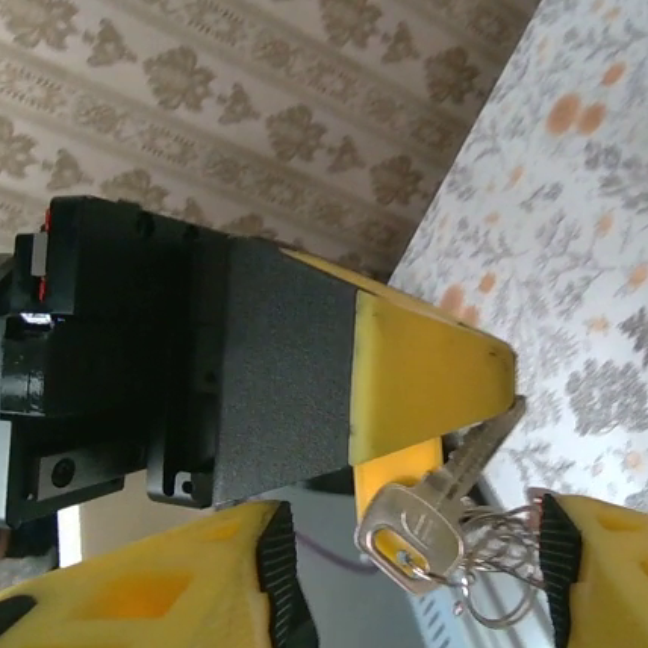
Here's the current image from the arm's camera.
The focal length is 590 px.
(1) how far ahead along the gripper direction is the silvery key at pixel x=414, y=535
(Unit: inches) Digits only.
Solution: 1.2
(2) My camera shows the silvery key at pixel x=414, y=535; should I move up or down in this frame to point straight at it?
Solution: down
